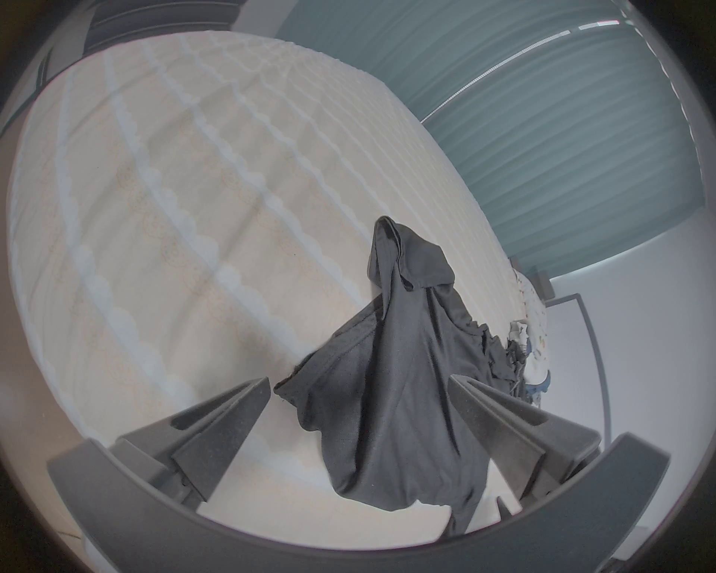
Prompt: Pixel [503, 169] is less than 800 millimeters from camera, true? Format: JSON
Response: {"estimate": false}

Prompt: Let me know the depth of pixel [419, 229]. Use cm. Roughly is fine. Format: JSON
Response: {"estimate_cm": 33}

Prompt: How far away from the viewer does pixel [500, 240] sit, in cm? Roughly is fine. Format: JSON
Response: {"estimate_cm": 138}

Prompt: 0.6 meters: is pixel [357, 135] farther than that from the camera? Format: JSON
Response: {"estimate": false}

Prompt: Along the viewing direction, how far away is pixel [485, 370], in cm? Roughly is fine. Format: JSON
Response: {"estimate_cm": 33}

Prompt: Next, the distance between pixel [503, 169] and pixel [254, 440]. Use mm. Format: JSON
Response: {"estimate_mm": 1729}

